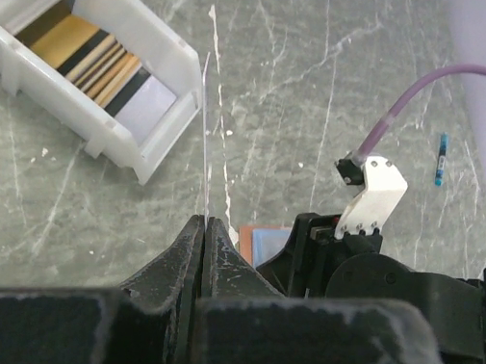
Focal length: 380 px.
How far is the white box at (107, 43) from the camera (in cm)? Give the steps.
Physical size: about 13.0 cm
Opposite edges: (47, 109), (143, 4)
Size in the image = sqrt((143 - 47)^2 + (109 - 4)^2) = 142 px
Depth = focal length * physical size / size in the image = 380 * 13.0 / 142 = 34.8 cm
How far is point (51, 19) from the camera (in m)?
0.35
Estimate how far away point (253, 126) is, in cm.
47.7
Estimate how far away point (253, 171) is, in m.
0.46
